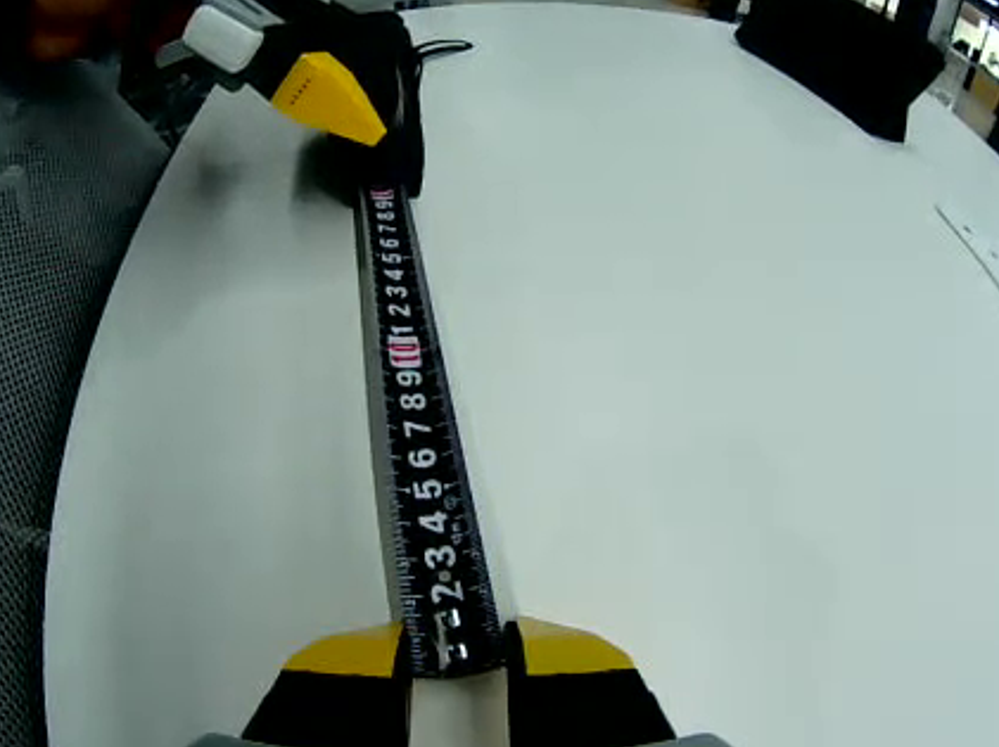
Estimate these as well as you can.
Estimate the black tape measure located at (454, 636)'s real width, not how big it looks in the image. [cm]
2.4 cm.
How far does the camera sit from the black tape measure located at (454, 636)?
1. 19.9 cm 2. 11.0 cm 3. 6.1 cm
2.
